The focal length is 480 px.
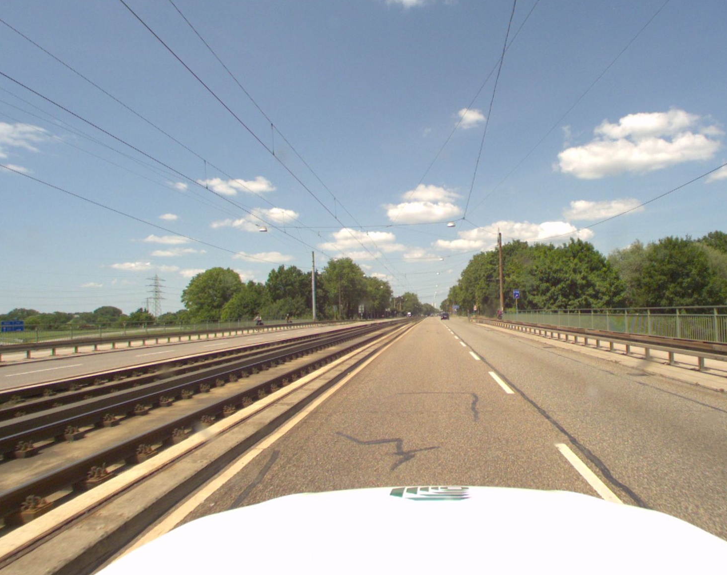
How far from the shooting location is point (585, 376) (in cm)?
1000

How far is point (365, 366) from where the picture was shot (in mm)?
13341

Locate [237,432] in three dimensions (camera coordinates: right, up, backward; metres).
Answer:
(-1.42, -1.67, -5.84)

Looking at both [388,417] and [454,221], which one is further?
[454,221]

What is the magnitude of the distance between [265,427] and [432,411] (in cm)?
240

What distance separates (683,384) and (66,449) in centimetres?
995

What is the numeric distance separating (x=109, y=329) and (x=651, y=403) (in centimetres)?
3219

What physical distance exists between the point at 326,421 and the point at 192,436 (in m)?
1.68

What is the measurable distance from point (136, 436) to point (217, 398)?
8.91 ft

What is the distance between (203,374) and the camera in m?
11.6

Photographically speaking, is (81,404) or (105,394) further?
(105,394)

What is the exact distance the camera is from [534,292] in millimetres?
50479

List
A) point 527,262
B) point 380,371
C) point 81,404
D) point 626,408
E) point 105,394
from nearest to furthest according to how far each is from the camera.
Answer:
point 626,408 < point 81,404 < point 105,394 < point 380,371 < point 527,262

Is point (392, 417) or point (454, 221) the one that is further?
point (454, 221)

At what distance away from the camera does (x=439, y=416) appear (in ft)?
22.0

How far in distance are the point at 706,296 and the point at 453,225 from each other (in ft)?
150

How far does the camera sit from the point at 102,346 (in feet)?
97.2

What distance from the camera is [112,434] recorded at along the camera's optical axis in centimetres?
679

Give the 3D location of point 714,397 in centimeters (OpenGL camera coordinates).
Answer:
(576, -177, -719)

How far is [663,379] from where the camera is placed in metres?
9.23

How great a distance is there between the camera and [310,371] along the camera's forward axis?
12.2 m

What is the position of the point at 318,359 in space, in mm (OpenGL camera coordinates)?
(-1334, -2303, -15816)

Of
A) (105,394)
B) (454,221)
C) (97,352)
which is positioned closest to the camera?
(105,394)
